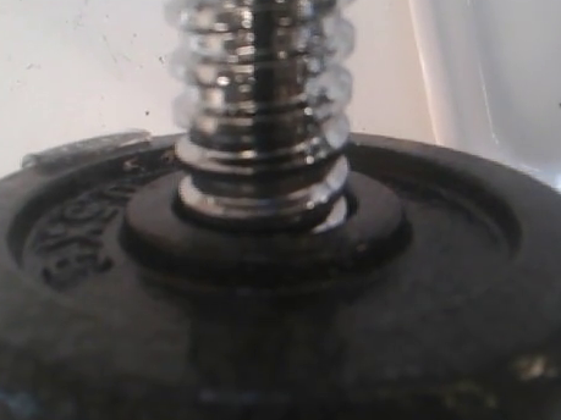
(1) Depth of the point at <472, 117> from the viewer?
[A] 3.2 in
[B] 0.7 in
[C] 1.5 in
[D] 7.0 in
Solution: D
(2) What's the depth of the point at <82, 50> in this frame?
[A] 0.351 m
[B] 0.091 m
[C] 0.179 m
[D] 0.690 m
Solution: C
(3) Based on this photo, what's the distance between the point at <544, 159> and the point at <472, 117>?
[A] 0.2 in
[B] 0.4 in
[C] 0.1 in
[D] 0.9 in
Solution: D
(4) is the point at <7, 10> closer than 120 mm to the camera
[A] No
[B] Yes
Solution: A
